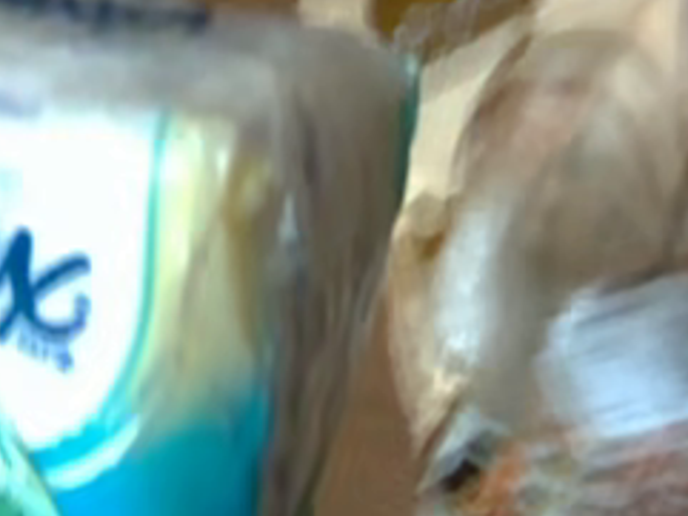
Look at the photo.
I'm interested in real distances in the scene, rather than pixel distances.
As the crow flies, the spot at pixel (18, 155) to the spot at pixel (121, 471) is 23 mm.
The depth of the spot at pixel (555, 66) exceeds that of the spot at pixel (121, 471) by 261 mm.
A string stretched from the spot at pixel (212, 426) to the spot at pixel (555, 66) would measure 283 mm.
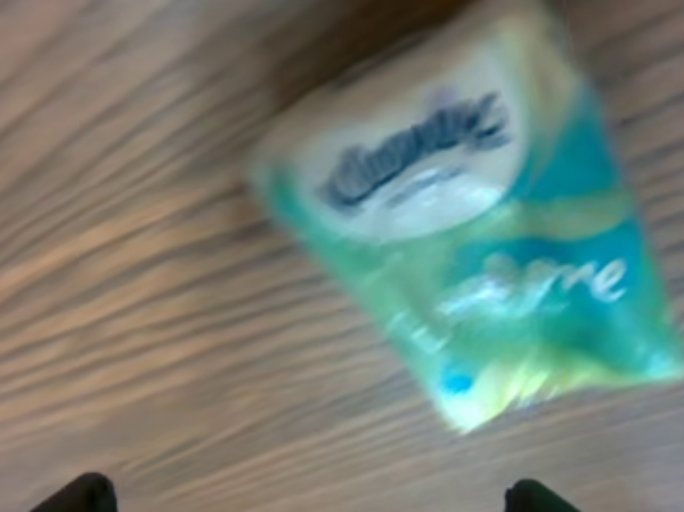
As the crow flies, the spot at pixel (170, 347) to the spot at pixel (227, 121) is 67 mm.
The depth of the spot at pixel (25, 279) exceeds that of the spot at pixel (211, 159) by 23 mm.
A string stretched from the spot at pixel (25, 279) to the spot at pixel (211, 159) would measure 64 mm.
